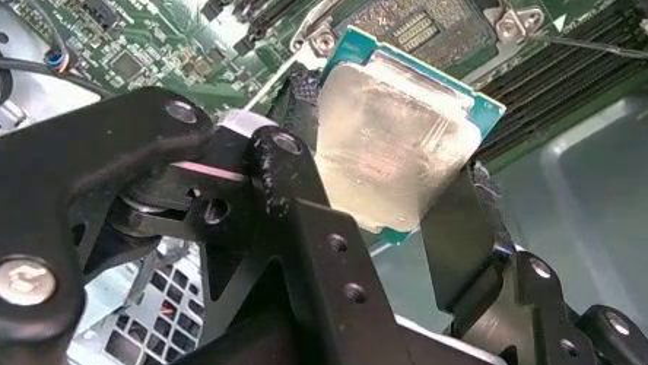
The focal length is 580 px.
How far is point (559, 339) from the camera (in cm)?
9.6
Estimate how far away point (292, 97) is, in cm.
13.7
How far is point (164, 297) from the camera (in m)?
0.34
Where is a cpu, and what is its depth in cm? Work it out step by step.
Position in the image: (391, 136)
Opposite edges: (317, 102), (451, 176)
Apparent size = sqrt((451 - 317)^2 + (176 - 102)^2) = 153 px
Physical size ≈ 4.0 cm
Depth = focal length * physical size / apparent size = 580 * 4.0 / 153 = 15.2 cm
